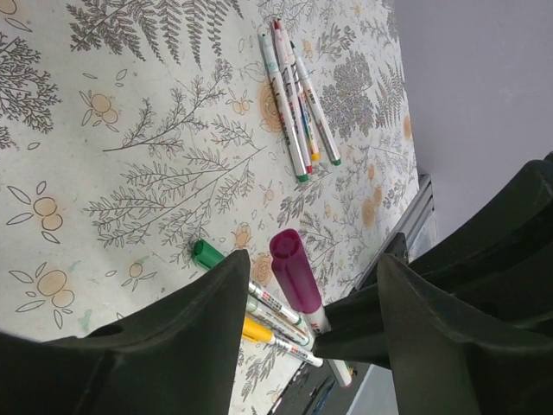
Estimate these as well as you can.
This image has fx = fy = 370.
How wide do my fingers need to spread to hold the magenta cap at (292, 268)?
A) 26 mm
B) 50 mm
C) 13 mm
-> C)
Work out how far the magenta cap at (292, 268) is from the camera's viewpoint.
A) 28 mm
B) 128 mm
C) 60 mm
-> B)
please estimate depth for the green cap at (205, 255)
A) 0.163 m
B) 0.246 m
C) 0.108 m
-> B)
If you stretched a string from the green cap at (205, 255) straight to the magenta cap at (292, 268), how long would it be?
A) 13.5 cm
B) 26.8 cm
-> A)
